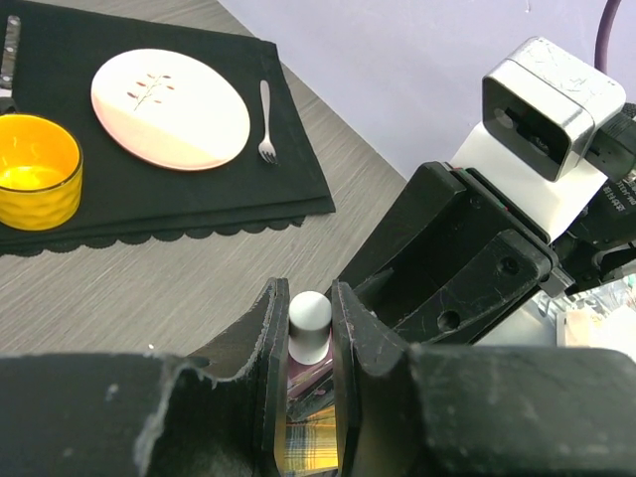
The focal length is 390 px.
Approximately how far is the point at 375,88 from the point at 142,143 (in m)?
0.409

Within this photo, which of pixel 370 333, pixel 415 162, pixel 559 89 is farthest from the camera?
pixel 415 162

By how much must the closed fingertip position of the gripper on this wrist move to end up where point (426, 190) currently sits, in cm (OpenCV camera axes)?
(5.1, -4.1, 2.4)

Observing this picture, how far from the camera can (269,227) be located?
54.5 centimetres

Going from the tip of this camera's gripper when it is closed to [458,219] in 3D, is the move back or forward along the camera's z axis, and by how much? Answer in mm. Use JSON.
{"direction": "forward", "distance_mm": 29}

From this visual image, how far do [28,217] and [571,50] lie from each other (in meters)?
0.685

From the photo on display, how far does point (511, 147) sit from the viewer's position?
168 millimetres

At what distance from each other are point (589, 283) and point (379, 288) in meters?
0.168

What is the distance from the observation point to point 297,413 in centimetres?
17.2

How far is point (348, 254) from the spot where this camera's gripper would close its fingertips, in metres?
0.445

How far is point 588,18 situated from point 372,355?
62.0 centimetres

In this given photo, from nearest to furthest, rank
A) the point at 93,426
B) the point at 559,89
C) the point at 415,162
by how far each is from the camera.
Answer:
the point at 93,426 → the point at 559,89 → the point at 415,162

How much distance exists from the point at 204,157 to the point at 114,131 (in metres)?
0.111

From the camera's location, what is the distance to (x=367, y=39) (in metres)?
0.649

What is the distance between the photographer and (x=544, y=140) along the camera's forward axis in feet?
0.467

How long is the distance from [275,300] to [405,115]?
652 mm

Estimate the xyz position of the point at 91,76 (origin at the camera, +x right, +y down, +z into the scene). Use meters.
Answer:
(-0.300, -0.217, 0.509)

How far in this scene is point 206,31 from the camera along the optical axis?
64.4cm

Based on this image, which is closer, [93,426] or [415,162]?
[93,426]

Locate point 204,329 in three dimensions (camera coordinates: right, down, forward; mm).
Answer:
(-131, 101, 445)

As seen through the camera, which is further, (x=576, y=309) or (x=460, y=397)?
(x=576, y=309)

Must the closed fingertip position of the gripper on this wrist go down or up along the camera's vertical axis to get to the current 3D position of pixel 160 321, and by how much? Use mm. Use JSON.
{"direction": "down", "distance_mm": 70}

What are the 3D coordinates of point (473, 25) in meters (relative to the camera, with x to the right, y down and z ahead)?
(0.225, -0.313, 0.561)

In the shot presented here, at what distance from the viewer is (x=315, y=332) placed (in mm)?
133

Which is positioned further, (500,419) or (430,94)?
(430,94)

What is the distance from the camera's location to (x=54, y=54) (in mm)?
497

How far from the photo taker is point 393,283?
206mm
